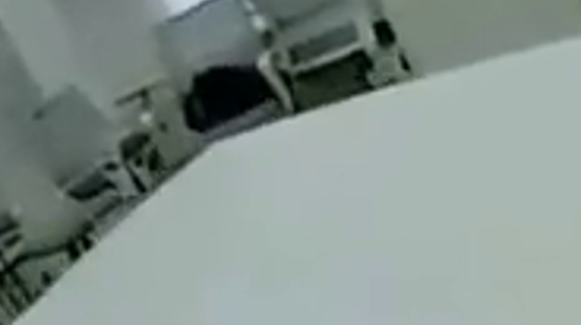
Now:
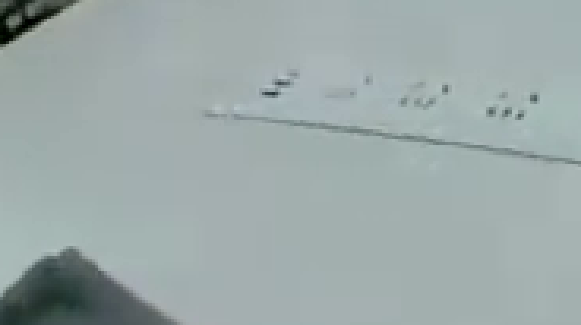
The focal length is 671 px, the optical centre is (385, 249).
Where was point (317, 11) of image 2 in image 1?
[229, 303]
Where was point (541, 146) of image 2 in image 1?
out of view
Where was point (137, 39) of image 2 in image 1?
out of view
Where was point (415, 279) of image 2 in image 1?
out of view
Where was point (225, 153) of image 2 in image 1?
out of view
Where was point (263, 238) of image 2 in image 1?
out of view
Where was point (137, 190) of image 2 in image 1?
out of view
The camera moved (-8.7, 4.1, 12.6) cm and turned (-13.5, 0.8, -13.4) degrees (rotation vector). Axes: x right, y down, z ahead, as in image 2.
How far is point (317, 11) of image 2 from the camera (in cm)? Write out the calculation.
In image 1: (229, 303)
Lens distortion: too large to triangulate
Estimated depth ≈ 42.2 cm
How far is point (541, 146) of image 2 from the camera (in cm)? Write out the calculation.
In image 1: out of view, so can't triangulate
Estimated depth ≈ 24.4 cm
